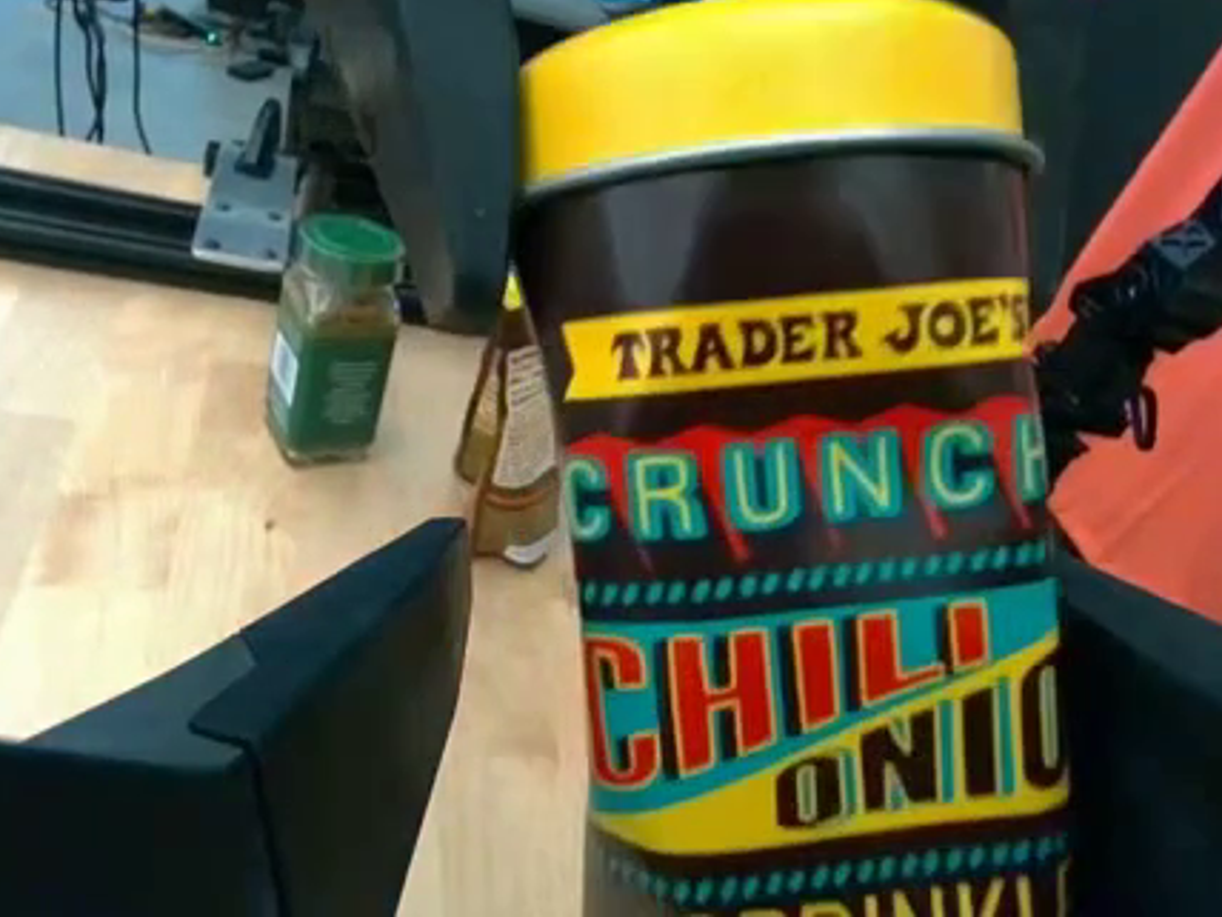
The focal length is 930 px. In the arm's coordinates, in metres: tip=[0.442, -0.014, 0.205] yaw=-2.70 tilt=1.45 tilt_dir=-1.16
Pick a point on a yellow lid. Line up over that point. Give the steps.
Yellow lid: at (786, 69)
Where the gripper would land: below the image
Error right in the image ≈ -0.015 m
Error up in the image ≈ -0.023 m (as if seen from straight overhead; perspective puts the point's pixel above the landing spot)
Image right, in the arm's axes = (cos(yaw), sin(yaw)) = (cos(-2.70), sin(-2.70)) = (-0.904, -0.427)
Image up, in the arm's axes = (-sin(yaw), cos(yaw)) = (0.427, -0.904)
Move = error right × image right + error up × image up = -0.015 × (-0.904, -0.427) + (-0.023) × (0.427, -0.904) = (0.004, 0.027) m
New position = tip + move = (0.442, -0.014) + (0.004, 0.027) = (0.446, 0.013) m
Length of the move = √(0.004² + 0.027²) = 0.027 m
Lined up before the move (within 0.02 m)? 0.027 ≥ 0.02, so no
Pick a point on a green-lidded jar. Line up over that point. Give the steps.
Green-lidded jar: at (341, 315)
Where the gripper would land: below the image
Error right in the image ≈ -0.100 m
Error up in the image ≈ 0.272 m
Image right, in the arm's axes = (cos(yaw), sin(yaw)) = (cos(-2.70), sin(-2.70)) = (-0.904, -0.427)
Image up, in the arm's axes = (-sin(yaw), cos(yaw)) = (0.427, -0.904)
Move = error right × image right + error up × image up = -0.100 × (-0.904, -0.427) + 0.272 × (0.427, -0.904) = (0.207, -0.203) m
New position = tip + move = (0.442, -0.014) + (0.207, -0.203) = (0.649, -0.217) m
Length of the move = √(0.207² + (-0.203)²) = 0.290 m
Lined up before the move (within 0.02 m)? 0.290 ≥ 0.02, so no
